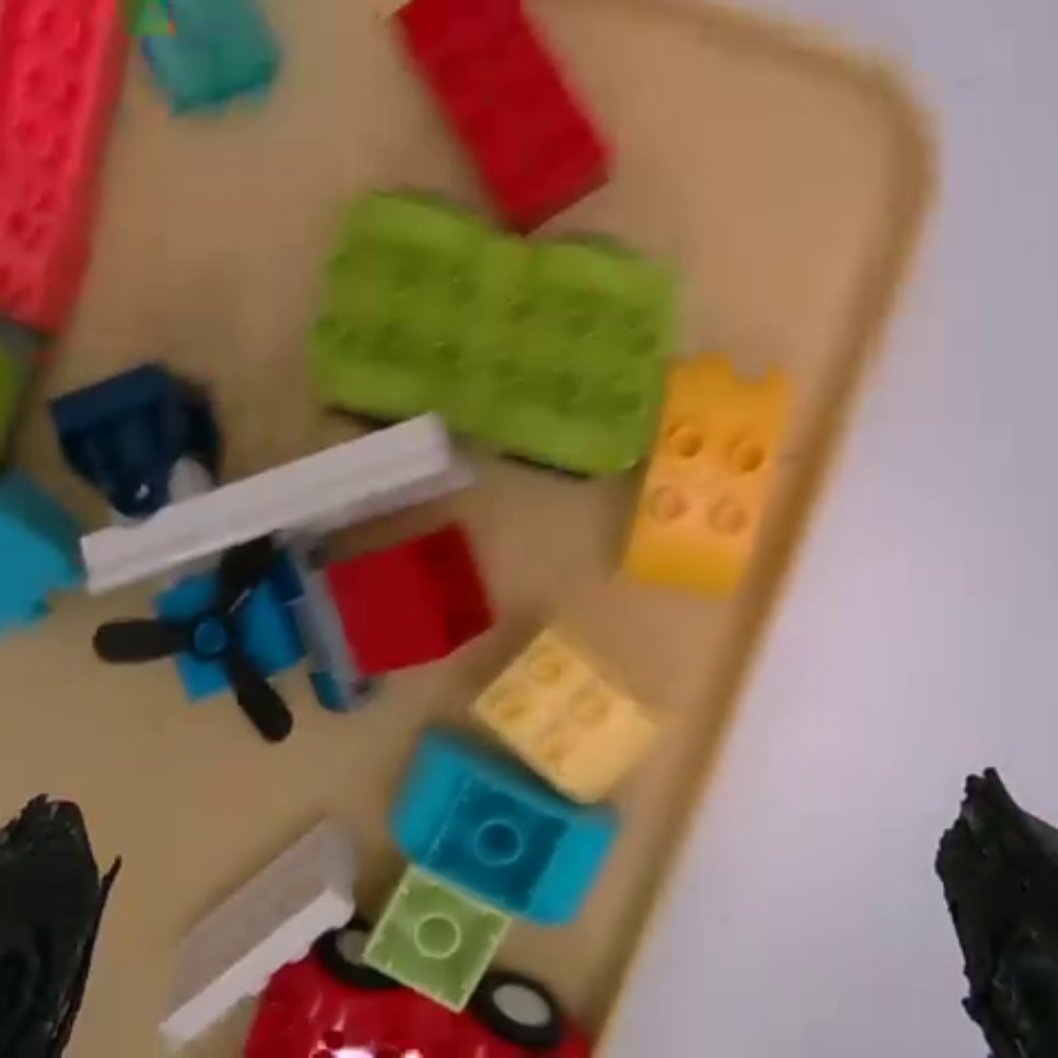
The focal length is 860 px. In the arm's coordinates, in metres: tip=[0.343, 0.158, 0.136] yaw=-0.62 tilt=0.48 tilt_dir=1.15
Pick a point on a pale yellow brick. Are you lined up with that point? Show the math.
Pale yellow brick: at (567, 710)
Where the gripper would land: (558, 666)
Offset right in the image ≈ 0.002 m
Offset up in the image ≈ -0.012 m
Image right, in the arm's axes = (cos(yaw), sin(yaw)) = (cos(-0.62), sin(-0.62)) = (0.814, -0.581)
Image up, in the arm's axes = (-sin(yaw), cos(yaw)) = (0.581, 0.814)
Move = offset right × image right + offset up × image up = 0.002 × (0.814, -0.581) + (-0.012) × (0.581, 0.814) = (-0.005, -0.011) m
Goal = tip + move = (0.343, 0.158) + (-0.005, -0.011) = (0.338, 0.147) m
Length of the move = √((-0.005)² + (-0.011)²) = 0.012 m
Lined up (within 0.02 m)? 0.012 < 0.02, so yes
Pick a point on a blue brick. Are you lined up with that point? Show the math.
Blue brick: at (505, 827)
Where the gripper would land: (558, 666)
Offset right in the image ≈ -0.015 m
Offset up in the image ≈ -0.045 m
Image right, in the arm's axes = (cos(yaw), sin(yaw)) = (cos(-0.62), sin(-0.62)) = (0.814, -0.581)
Image up, in the arm's axes = (-sin(yaw), cos(yaw)) = (0.581, 0.814)
Move = offset right × image right + offset up × image up = -0.015 × (0.814, -0.581) + (-0.045) × (0.581, 0.814) = (-0.038, -0.028) m
Goal = tip + move = (0.343, 0.158) + (-0.038, -0.028) = (0.305, 0.130) m
Length of the move = √((-0.038)² + (-0.028)²) = 0.047 m
Lined up (within 0.02 m)? 0.047 ≥ 0.02, so no
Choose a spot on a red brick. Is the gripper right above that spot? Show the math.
Red brick: at (508, 113)
Where the gripper would land: (558, 666)
Offset right in the image ≈ -0.013 m
Offset up in the image ≈ 0.149 m
Image right, in the arm's axes = (cos(yaw), sin(yaw)) = (cos(-0.62), sin(-0.62)) = (0.814, -0.581)
Image up, in the arm's axes = (-sin(yaw), cos(yaw)) = (0.581, 0.814)
Move = offset right × image right + offset up × image up = -0.013 × (0.814, -0.581) + 0.149 × (0.581, 0.814) = (0.076, 0.129) m
Goal = tip + move = (0.343, 0.158) + (0.076, 0.129) = (0.419, 0.287) m
Length of the move = √(0.076² + 0.129²) = 0.150 m
Lined up (within 0.02 m)? 0.150 ≥ 0.02, so no
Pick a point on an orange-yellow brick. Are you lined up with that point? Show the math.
Orange-yellow brick: at (706, 477)
Where the gripper would land: (558, 666)
Offset right in the image ≈ 0.039 m
Offset up in the image ≈ 0.051 m
Image right, in the arm's axes = (cos(yaw), sin(yaw)) = (cos(-0.62), sin(-0.62)) = (0.814, -0.581)
Image up, in the arm's axes = (-sin(yaw), cos(yaw)) = (0.581, 0.814)
Move = offset right × image right + offset up × image up = 0.039 × (0.814, -0.581) + 0.051 × (0.581, 0.814) = (0.061, 0.019) m
Goal = tip + move = (0.343, 0.158) + (0.061, 0.019) = (0.404, 0.177) m
Length of the move = √(0.061² + 0.019²) = 0.064 m
Lined up (within 0.02 m)? 0.064 ≥ 0.02, so no
